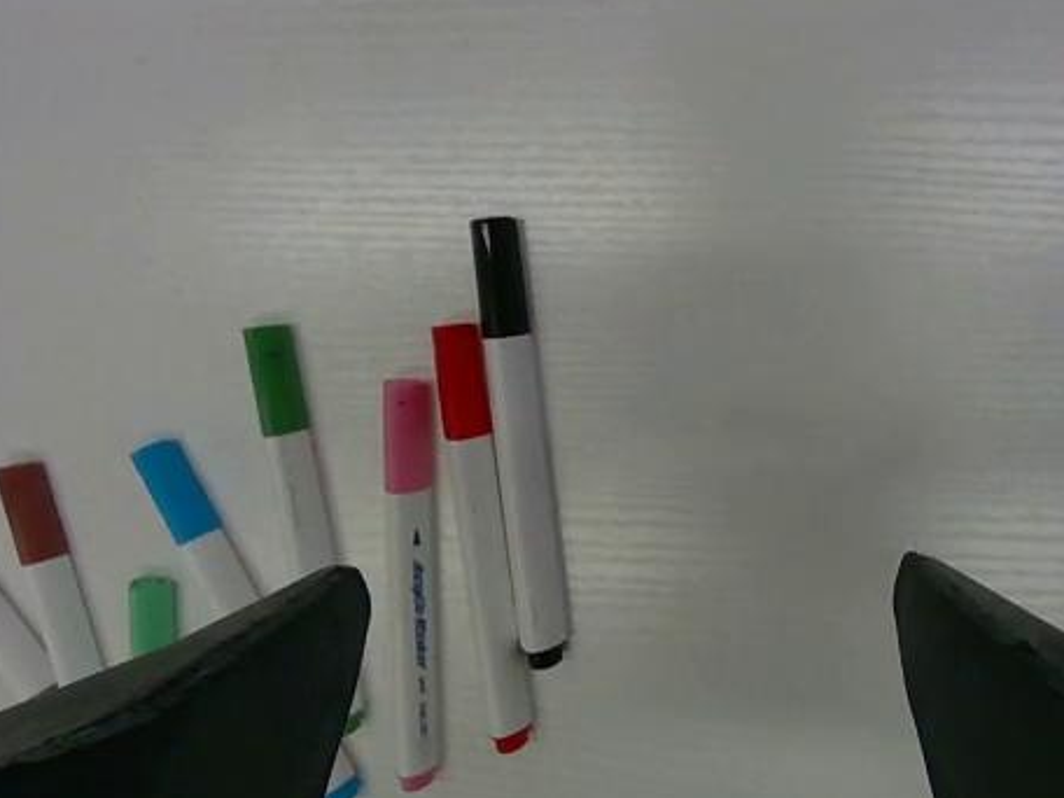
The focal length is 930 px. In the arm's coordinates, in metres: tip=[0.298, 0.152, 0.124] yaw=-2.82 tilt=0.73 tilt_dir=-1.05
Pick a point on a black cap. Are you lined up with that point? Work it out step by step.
Black cap: pixel (498, 278)
Where the gripper would land if lowered straight down: (706, 475)
Offset right in the picture: about -0.053 m
Offset up in the picture: about 0.052 m
Picture right, in the arm's axes = (cos(yaw), sin(yaw)) = (cos(-2.82), sin(-2.82)) = (-0.949, -0.316)
Picture up, in the arm's axes = (-sin(yaw), cos(yaw)) = (0.316, -0.949)
Move = offset right * picture right + offset up * picture up = -0.053 * (-0.949, -0.316) + 0.052 * (0.316, -0.949) = (0.067, -0.033) m
New position = tip + move = (0.298, 0.152) + (0.067, -0.033) = (0.365, 0.119) m
Length of the move = sqrt(0.067^2 + (-0.033)^2) = 0.075 m
Lined up (within 0.02 m)? 0.075 >= 0.02, so no
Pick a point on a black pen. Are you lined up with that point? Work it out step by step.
Black pen: pixel (526, 467)
Where the gripper would land if lowered straight down: (706, 475)
Offset right in the picture: about -0.049 m
Offset up in the picture: about 0.002 m
Picture right, in the arm's axes = (cos(yaw), sin(yaw)) = (cos(-2.82), sin(-2.82)) = (-0.949, -0.316)
Picture up, in the arm's axes = (-sin(yaw), cos(yaw)) = (0.316, -0.949)
Move = offset right * picture right + offset up * picture up = -0.049 * (-0.949, -0.316) + 0.002 * (0.316, -0.949) = (0.047, 0.014) m
New position = tip + move = (0.298, 0.152) + (0.047, 0.014) = (0.345, 0.166) m
Length of the move = sqrt(0.047^2 + 0.014^2) = 0.049 m
Lined up (within 0.02 m)? 0.049 >= 0.02, so no
